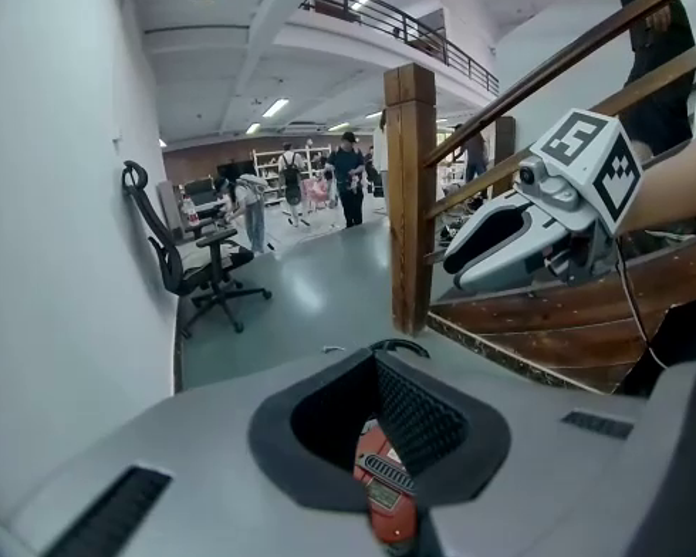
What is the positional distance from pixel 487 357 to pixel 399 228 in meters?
0.793

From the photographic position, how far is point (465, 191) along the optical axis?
65.0cm

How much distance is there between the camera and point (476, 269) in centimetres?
16.7

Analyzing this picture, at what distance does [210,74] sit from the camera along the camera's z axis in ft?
6.916

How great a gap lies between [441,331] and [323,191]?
4755 mm

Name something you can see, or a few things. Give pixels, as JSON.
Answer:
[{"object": "vacuum", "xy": [387, 495]}]

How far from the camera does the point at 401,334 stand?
1.221m

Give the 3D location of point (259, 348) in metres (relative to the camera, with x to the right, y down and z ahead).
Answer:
(-0.531, 0.426, 1.247)

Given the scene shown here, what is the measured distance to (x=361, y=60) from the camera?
1.998 meters

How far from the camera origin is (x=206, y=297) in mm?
1548

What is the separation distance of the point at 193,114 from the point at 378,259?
197.25 inches

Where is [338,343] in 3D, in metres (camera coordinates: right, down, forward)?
(-0.056, 0.373, 1.234)

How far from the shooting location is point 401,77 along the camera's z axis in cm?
57.5

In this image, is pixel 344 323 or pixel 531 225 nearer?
pixel 531 225

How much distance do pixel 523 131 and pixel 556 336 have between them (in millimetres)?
1745

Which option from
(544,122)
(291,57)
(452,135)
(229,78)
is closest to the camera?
(452,135)

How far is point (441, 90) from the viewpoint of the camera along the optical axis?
301.5 cm

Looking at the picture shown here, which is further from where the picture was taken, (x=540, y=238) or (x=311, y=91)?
(x=311, y=91)
